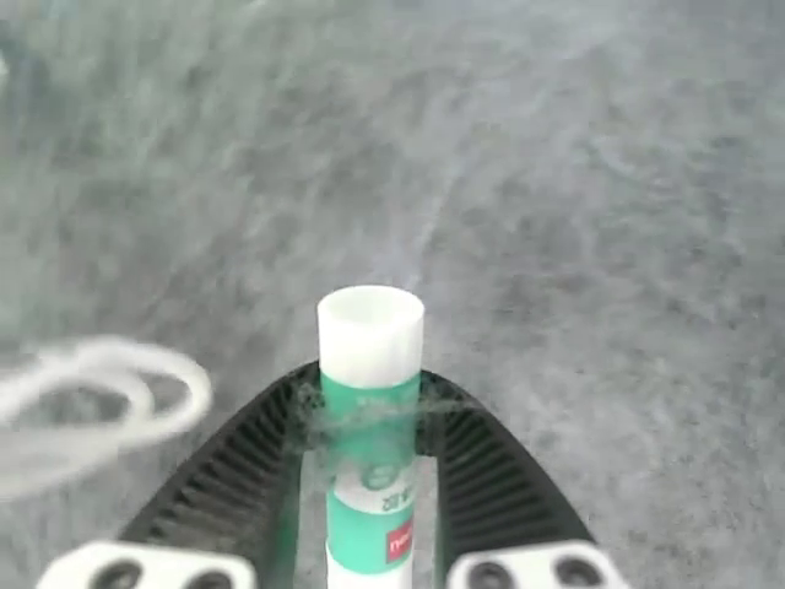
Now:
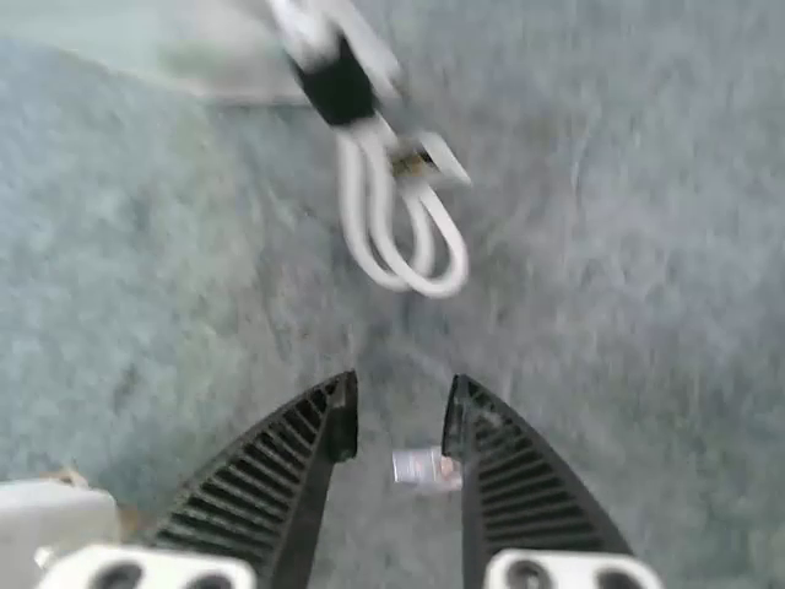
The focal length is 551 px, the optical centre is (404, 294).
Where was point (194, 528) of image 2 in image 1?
on the gripper
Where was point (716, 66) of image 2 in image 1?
[652, 89]
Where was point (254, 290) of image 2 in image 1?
out of view
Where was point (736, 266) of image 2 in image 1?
[637, 431]
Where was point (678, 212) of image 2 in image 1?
[567, 349]
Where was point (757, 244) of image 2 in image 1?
[669, 399]
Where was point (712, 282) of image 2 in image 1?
[602, 453]
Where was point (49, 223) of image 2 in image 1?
out of view
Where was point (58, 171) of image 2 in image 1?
out of view
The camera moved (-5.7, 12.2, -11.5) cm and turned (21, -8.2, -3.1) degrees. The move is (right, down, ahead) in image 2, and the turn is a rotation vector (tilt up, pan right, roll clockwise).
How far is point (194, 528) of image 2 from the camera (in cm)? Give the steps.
In image 1: it moves with the camera, so can't triangulate
Depth by eye ≈ 8.2 cm
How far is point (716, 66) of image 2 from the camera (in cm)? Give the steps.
In image 1: (652, 89)
Lens distortion: small
With the camera's turn undone = (652, 89) rotated by (-21, 8.2, 3.1) degrees = (741, 309)
Disparity in y = 309 - 66 = 243 px
Pixels from centre = 309 - 294 = 15 px
Depth = (focal length × move down - pixels from centre × move ahead) / disparity = (551 × 12.2 - 15 × (-11.5)) / 243 = (6722.2 - (-172.5)) / 243 = 6894.7 / 243 = 28.4 cm
